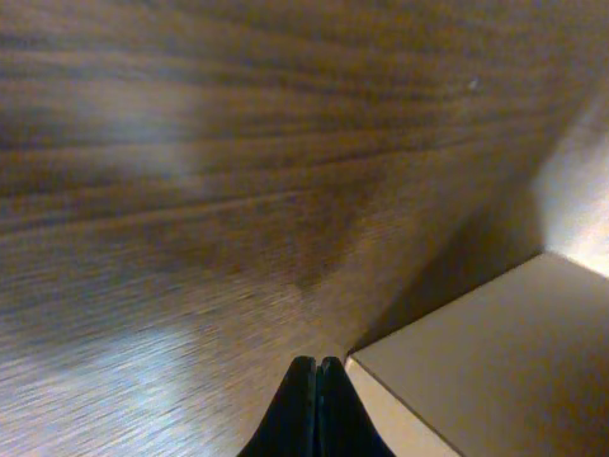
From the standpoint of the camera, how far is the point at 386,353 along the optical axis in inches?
5.84

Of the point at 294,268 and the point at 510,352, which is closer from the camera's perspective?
the point at 294,268

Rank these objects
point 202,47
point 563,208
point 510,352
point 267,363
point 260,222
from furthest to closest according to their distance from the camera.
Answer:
1. point 563,208
2. point 510,352
3. point 267,363
4. point 260,222
5. point 202,47

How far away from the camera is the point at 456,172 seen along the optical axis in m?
0.135

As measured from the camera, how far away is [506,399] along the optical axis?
0.443ft

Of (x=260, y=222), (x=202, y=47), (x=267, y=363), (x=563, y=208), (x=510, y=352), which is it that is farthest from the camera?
(x=563, y=208)

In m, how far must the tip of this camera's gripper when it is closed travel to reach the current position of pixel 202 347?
0.028

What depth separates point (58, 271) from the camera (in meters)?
0.068

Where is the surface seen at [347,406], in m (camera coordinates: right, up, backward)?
(0.007, -0.029, -0.067)

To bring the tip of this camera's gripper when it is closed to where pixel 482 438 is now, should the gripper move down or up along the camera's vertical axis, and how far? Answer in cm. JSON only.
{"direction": "down", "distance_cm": 2.9}

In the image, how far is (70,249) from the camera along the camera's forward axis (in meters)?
0.068

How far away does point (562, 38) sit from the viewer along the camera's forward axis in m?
0.139

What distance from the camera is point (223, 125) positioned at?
7.5 cm

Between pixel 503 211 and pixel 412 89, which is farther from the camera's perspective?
pixel 503 211

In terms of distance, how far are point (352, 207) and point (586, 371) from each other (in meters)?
0.124

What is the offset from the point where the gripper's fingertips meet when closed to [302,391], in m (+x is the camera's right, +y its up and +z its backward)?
(-0.004, 0.005, 0.021)

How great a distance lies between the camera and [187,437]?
4.29 inches

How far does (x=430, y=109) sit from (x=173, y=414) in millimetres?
103

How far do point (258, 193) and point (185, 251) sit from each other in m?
0.019

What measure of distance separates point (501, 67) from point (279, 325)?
0.102 m

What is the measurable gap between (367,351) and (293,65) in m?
0.106

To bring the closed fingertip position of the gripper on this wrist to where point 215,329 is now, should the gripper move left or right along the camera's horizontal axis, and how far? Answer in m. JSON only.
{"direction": "left", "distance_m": 0.024}

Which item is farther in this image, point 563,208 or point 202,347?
point 563,208

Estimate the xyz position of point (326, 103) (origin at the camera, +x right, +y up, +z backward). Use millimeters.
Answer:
(5, 26, -87)

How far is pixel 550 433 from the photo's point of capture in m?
0.125

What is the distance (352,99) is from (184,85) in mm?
38

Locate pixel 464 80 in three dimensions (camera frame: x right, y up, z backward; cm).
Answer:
(4.5, 4.2, -11.4)
